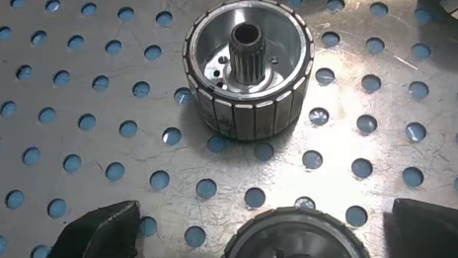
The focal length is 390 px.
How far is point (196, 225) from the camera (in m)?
0.112
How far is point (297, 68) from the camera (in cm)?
10.0
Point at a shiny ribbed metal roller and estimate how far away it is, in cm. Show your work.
Position in the image: (249, 47)
Edges: (185, 69), (310, 69)
Span in the image = 310 - 185 = 125 px
True span: about 3.3 cm
Distance from the camera = focal length * true span / span in the image = 390 * 3.3 / 125 = 10.3 cm
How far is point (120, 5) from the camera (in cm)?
14.1
